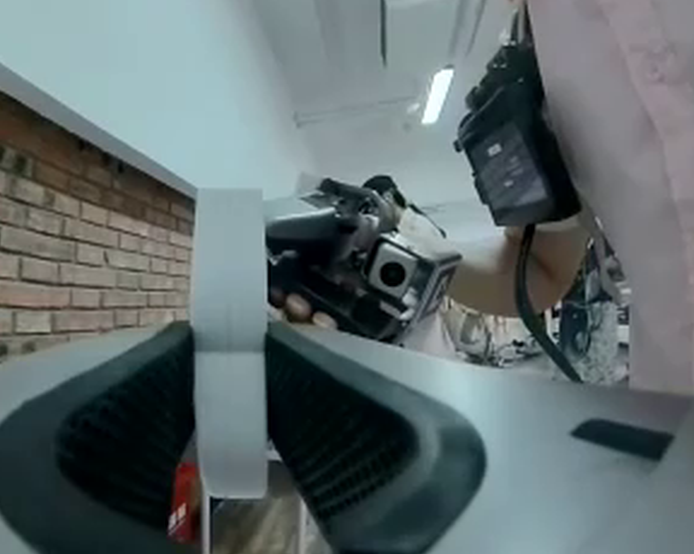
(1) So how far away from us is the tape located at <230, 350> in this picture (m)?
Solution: About 0.119 m.
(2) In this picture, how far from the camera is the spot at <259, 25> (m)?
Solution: Approximately 2.178 m.
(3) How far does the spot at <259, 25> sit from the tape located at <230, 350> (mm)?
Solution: Straight line: 2819 mm.
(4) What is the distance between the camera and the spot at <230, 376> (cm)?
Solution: 12.0 cm from the camera.
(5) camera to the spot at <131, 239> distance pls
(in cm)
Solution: 97.3 cm from the camera.
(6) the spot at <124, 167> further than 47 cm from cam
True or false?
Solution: true
